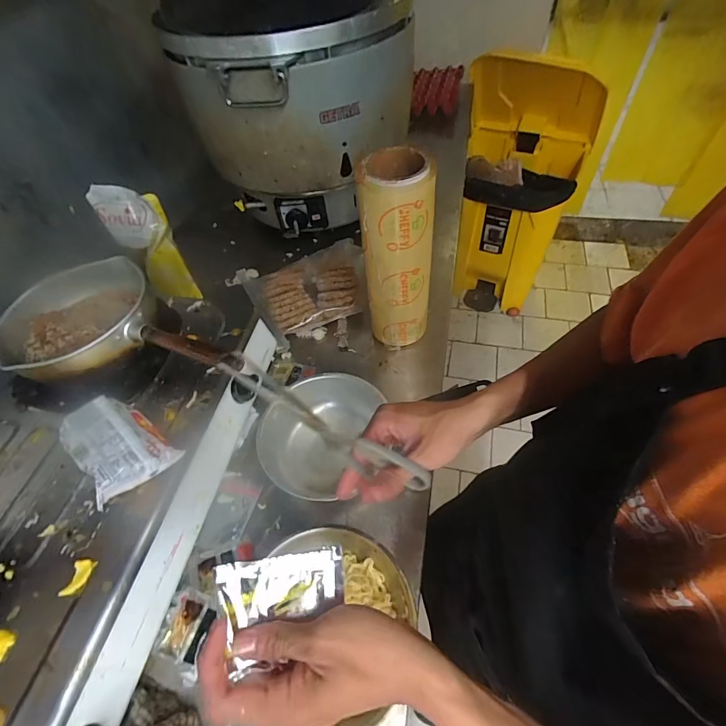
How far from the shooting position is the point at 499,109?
1.366 m

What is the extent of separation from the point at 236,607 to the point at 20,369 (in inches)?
16.17

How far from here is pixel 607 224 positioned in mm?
1915

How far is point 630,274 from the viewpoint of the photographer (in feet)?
5.734

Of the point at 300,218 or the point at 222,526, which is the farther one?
the point at 300,218

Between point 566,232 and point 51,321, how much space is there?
2079 mm

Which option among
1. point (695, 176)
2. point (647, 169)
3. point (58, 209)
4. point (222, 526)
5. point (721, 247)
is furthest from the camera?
point (647, 169)

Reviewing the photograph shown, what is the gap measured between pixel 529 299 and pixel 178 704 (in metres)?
1.742

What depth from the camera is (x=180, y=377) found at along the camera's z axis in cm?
57.1

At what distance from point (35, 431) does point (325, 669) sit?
20.41 inches

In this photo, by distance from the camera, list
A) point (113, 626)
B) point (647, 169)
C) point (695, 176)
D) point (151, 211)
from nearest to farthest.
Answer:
point (113, 626) < point (151, 211) < point (695, 176) < point (647, 169)

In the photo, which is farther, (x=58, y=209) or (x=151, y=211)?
(x=58, y=209)

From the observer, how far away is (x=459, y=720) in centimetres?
23.2

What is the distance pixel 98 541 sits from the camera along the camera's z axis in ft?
1.439

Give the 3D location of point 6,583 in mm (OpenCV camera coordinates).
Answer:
(-381, 236, 417)

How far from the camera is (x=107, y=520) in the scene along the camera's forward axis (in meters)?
0.450

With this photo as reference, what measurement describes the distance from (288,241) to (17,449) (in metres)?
0.661

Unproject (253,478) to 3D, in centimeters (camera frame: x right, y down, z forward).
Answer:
(-16.5, 17.5, 58.8)

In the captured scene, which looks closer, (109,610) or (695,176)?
(109,610)

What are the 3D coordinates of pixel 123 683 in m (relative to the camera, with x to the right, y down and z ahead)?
(-0.253, 0.339, 0.412)

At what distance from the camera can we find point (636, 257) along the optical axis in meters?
1.812

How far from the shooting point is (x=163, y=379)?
1.858 feet

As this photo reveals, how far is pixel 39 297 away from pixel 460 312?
4.827 ft
